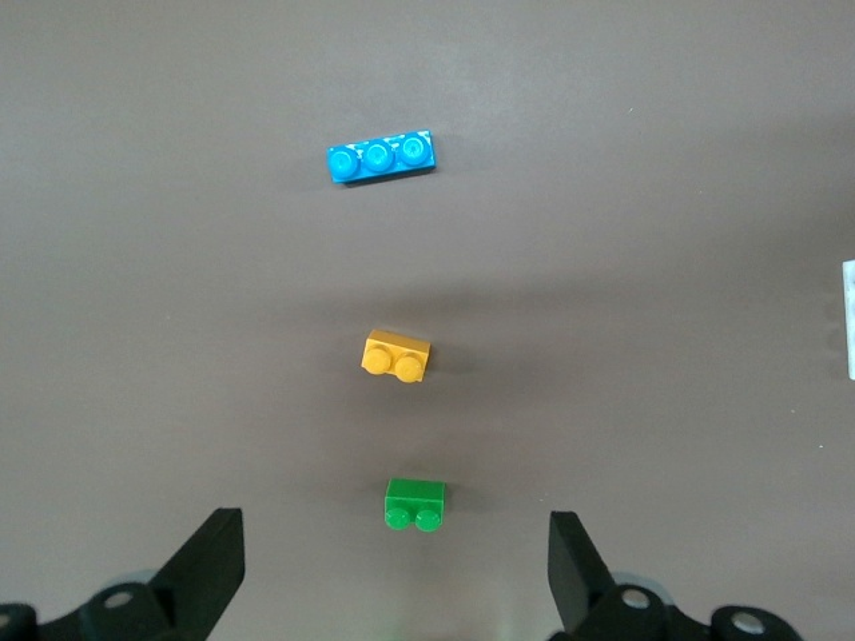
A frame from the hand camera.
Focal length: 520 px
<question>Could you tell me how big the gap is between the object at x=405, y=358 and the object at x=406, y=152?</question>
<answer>14.6 centimetres.</answer>
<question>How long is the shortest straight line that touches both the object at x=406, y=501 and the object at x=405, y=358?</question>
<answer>13.4 centimetres.</answer>
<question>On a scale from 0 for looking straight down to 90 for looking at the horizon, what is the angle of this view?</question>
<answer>15°.</answer>
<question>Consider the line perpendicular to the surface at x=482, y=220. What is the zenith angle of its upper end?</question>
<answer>0°.</answer>
